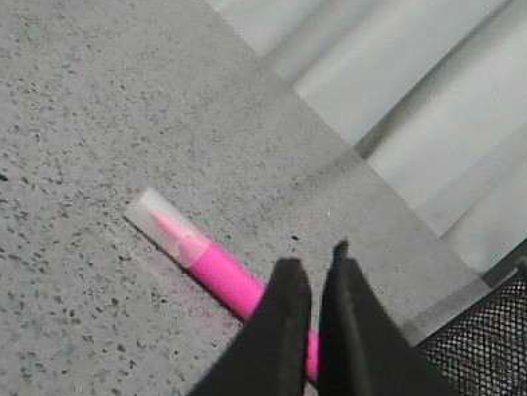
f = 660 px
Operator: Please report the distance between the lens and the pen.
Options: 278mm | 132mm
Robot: 278mm
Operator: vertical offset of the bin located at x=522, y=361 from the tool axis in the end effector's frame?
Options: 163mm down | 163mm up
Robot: 163mm down
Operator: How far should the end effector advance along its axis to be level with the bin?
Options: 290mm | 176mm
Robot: 176mm
